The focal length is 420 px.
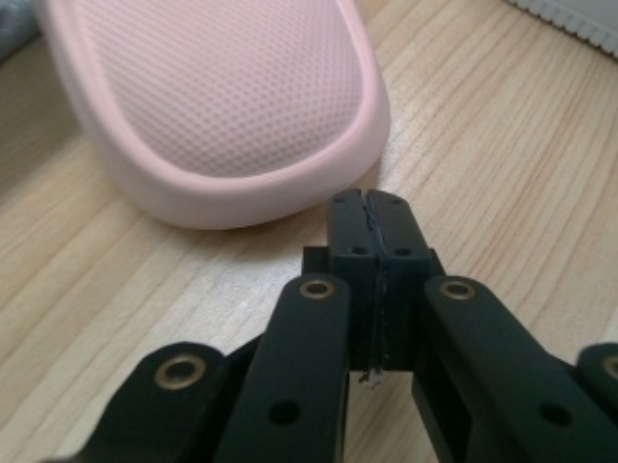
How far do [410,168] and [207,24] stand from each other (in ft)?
0.24

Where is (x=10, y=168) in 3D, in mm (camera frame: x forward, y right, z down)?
(139, -95, -20)

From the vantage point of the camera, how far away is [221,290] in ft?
0.40

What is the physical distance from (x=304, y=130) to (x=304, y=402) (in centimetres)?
7.5

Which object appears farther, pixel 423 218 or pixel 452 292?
pixel 423 218

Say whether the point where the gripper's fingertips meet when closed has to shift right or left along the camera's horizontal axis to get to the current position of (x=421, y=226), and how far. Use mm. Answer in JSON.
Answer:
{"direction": "right", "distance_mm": 23}

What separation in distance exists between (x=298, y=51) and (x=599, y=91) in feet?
0.37

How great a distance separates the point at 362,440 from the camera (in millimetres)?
106

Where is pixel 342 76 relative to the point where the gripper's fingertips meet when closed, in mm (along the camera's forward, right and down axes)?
(9, -2, -39)

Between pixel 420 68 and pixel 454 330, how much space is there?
118 millimetres

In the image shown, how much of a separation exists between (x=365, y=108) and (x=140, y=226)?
0.249 ft

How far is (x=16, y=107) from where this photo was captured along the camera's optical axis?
0.15 m

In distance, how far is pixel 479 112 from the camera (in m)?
0.14

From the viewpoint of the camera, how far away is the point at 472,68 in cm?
15.0

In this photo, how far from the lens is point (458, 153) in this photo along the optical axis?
0.14m

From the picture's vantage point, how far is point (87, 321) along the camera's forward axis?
0.395 ft

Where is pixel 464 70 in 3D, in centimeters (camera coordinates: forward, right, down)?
(14.9, 5.7, -5.9)

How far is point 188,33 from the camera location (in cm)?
11.3

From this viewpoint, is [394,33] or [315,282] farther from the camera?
[394,33]

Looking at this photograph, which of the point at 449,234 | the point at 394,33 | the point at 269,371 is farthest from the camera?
the point at 394,33

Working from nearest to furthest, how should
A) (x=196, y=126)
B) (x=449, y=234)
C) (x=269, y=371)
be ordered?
1. (x=269, y=371)
2. (x=196, y=126)
3. (x=449, y=234)

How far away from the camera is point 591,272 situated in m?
0.12

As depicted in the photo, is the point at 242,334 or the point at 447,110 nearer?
the point at 242,334

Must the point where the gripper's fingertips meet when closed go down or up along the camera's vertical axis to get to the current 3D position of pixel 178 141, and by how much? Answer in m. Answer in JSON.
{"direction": "up", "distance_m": 0.018}

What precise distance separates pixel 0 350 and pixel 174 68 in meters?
0.09

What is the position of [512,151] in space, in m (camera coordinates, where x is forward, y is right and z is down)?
(0.136, 0.069, -0.027)

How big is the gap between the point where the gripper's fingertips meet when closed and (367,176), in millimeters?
31
